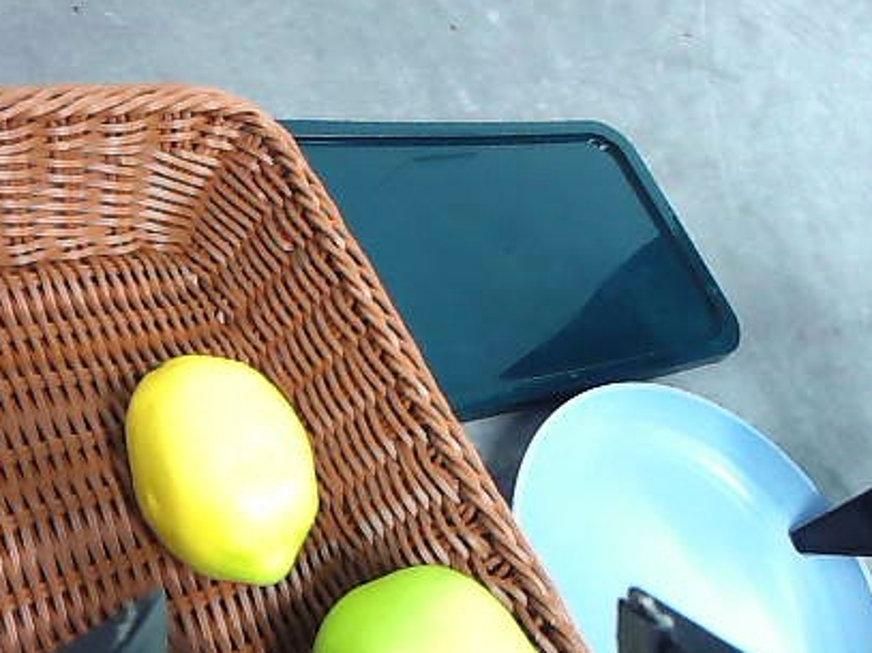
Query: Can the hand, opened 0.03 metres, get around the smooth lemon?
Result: no
